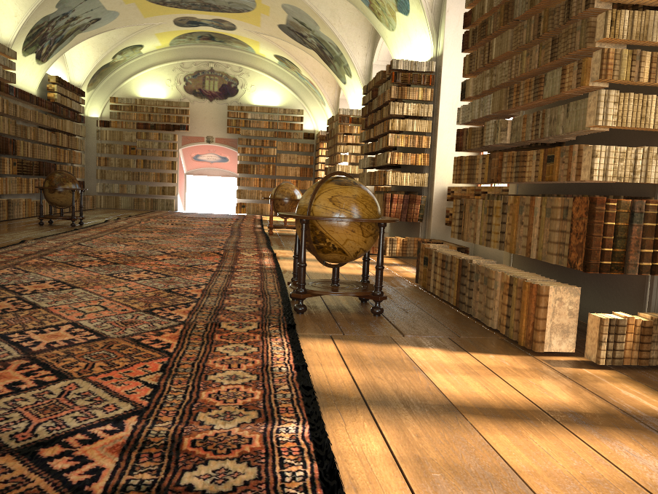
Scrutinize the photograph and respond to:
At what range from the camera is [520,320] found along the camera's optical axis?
544cm

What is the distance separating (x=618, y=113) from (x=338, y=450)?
352 cm

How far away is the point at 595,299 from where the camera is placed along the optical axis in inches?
257

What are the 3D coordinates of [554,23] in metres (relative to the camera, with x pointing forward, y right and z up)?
(5.90, 2.04, 2.02)

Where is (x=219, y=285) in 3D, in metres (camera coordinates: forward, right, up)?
(7.89, -1.34, -0.47)

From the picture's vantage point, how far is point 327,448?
3.00m

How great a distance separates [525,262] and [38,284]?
5864 millimetres

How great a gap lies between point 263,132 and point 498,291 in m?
24.3

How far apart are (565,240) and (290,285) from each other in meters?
2.78

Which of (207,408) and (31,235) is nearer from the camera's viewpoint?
(207,408)

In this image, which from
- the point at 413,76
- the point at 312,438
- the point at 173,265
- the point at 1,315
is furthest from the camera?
the point at 413,76

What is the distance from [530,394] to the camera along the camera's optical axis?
4.10 metres

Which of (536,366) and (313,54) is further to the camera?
(313,54)

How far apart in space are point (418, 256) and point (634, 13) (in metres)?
4.46

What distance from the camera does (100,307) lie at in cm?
614

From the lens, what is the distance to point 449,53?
41.6 ft

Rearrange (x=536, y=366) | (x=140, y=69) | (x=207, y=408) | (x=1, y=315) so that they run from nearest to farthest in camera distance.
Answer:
1. (x=207, y=408)
2. (x=536, y=366)
3. (x=1, y=315)
4. (x=140, y=69)

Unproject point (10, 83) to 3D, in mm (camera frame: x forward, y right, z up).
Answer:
(19190, -9345, 4788)

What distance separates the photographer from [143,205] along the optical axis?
93.1 ft

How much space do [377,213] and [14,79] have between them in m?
16.4

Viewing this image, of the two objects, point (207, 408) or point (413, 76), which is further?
point (413, 76)

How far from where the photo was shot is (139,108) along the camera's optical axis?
2843 cm

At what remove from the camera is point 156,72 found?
1149 inches
